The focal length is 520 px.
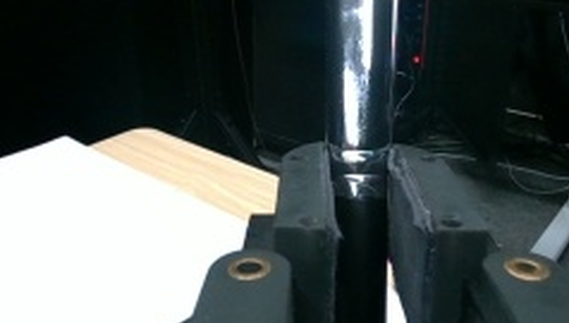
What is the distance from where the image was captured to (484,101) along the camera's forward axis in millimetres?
1882

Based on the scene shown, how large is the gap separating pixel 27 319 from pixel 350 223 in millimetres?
328

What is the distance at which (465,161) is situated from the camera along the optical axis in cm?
193.2

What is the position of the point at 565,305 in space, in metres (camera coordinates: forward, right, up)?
(0.059, 0.033, -0.017)

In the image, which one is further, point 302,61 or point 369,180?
point 302,61

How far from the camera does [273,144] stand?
1.709m

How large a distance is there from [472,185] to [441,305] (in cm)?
182.0

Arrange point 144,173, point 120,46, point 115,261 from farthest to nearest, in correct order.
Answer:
1. point 120,46
2. point 144,173
3. point 115,261

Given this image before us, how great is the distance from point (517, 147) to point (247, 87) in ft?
3.673

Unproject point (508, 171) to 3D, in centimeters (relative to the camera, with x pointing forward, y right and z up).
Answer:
(184.8, 81.7, -3.5)

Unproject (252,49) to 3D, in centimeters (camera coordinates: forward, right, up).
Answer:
(157.8, -9.4, 34.0)

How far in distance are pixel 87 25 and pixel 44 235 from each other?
41.42 inches

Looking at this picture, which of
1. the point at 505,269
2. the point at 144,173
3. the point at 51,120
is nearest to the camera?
the point at 505,269

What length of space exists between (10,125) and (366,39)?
4.456 feet

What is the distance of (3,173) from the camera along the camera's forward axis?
20.99 inches

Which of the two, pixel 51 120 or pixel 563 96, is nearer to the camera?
pixel 51 120

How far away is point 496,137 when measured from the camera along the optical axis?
1900mm

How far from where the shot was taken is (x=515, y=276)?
6.5 cm

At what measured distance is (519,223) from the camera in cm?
156.2

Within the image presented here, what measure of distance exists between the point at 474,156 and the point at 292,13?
95.2 centimetres

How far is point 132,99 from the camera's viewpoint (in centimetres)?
153.3

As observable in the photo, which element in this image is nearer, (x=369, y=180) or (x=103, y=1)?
(x=369, y=180)

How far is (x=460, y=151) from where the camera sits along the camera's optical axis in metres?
2.000
